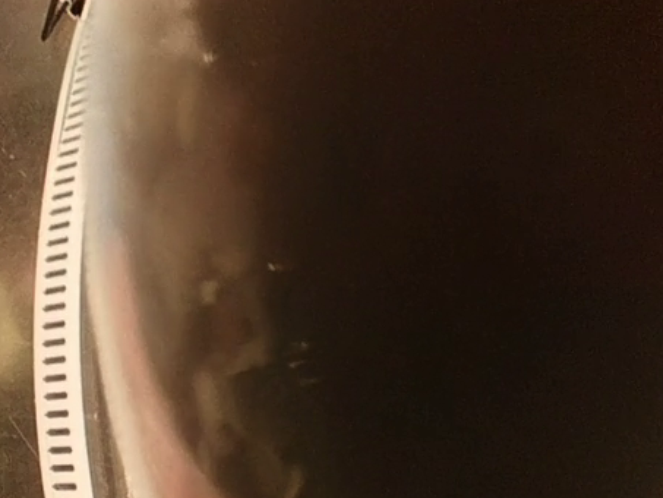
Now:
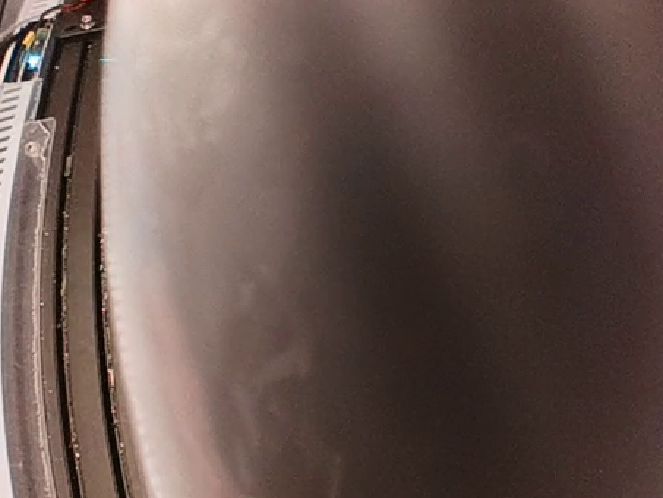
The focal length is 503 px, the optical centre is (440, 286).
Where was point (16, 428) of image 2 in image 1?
[93, 379]
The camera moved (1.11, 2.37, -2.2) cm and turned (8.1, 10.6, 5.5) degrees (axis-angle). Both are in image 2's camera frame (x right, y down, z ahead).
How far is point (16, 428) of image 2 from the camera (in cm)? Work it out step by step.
In image 1: (93, 379)
Lens distortion: too large to triangulate
Depth by eye ≈ 21.2 cm
